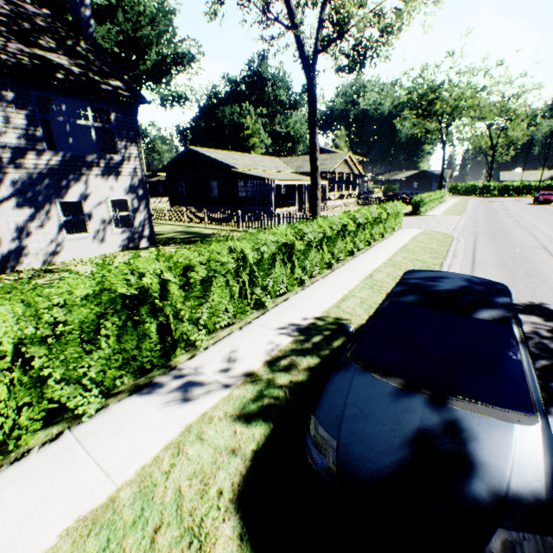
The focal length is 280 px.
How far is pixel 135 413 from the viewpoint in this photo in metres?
3.68

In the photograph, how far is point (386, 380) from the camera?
2.74m

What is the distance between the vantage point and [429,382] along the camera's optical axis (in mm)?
2664

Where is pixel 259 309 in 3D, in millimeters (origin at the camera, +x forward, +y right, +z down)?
(6707, -409, 807)

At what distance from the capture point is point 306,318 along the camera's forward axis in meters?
6.25

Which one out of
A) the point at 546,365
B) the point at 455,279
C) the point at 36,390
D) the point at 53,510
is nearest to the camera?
the point at 53,510

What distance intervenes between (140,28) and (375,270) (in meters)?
49.4

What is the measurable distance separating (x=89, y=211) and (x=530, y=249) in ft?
66.2

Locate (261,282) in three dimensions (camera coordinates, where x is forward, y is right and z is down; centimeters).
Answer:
(655, -36, 15)

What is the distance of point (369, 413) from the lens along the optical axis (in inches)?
96.3

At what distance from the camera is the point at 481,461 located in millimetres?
2023

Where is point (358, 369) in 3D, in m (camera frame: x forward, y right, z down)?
(2.90, 0.86, 0.98)

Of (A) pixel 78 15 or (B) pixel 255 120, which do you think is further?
(B) pixel 255 120

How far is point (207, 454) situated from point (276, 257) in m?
4.65

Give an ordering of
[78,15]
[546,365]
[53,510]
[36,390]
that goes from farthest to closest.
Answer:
1. [78,15]
2. [546,365]
3. [36,390]
4. [53,510]

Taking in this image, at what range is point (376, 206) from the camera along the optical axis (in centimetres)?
1502

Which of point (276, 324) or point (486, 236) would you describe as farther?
point (486, 236)

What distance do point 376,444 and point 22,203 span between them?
13751mm

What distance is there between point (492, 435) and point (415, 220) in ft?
79.6

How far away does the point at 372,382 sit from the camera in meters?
2.73

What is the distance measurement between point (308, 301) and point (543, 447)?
5.22 meters

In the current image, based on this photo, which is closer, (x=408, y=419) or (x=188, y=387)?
(x=408, y=419)

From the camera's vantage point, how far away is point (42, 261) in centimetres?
1115
